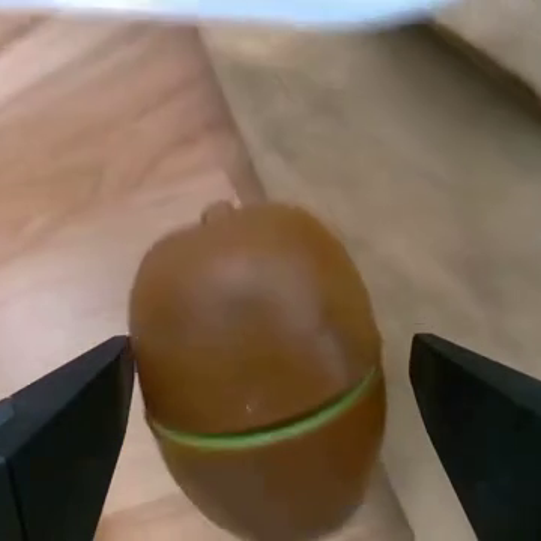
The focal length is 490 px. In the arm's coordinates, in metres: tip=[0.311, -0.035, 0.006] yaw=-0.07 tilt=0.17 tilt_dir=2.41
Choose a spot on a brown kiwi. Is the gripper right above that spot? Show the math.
Brown kiwi: pixel (257, 368)
Going straight down, the gripper lands at: (278, 354)
Offset right in the picture ≈ -0.002 m
Offset up in the picture ≈ 0.006 m (measured in the arm's xy plane; from this camera angle, the point appears below the landing spot)
Picture right, in the arm's axes = (cos(yaw), sin(yaw)) = (cos(-0.07), sin(-0.07)) = (0.998, -0.070)
Picture up, in the arm's axes = (-sin(yaw), cos(yaw)) = (0.070, 0.998)
Move = offset right * picture right + offset up * picture up = -0.002 * (0.998, -0.070) + 0.006 * (0.070, 0.998) = (-0.002, 0.006) m
New position = tip + move = (0.311, -0.035) + (-0.002, 0.006) = (0.309, -0.029) m
Length of the move = sqrt((-0.002)^2 + 0.006^2) = 0.006 m
Lined up (within 0.02 m)? 0.006 < 0.02, so yes
